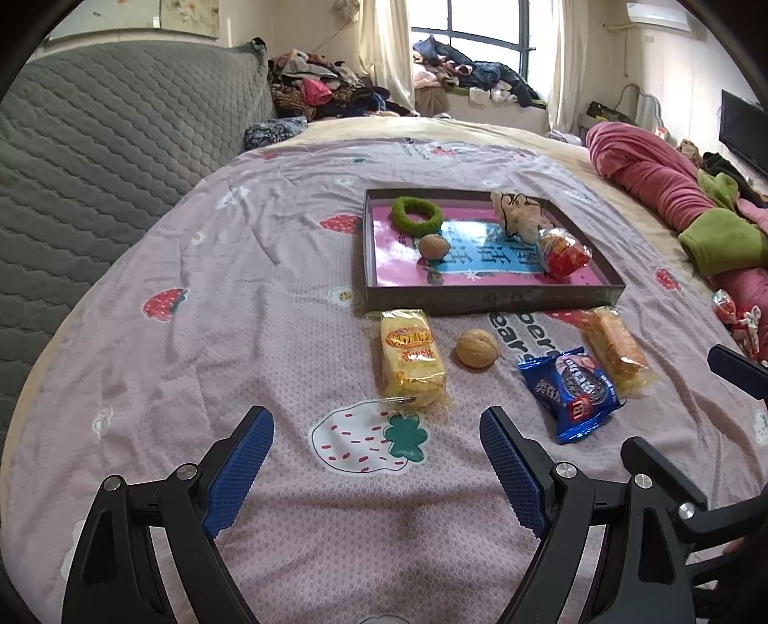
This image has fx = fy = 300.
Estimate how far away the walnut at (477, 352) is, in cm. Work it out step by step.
True size ≈ 3.1 cm
Endpoints: (477, 329), (477, 368)
Size in pixels = 368 - 329 = 39 px
Depth = focal length · true size / size in pixels = 300 · 3.1 / 39 = 23.8 cm
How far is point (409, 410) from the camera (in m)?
0.200
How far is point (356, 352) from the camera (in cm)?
24.0
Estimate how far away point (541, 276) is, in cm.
31.0
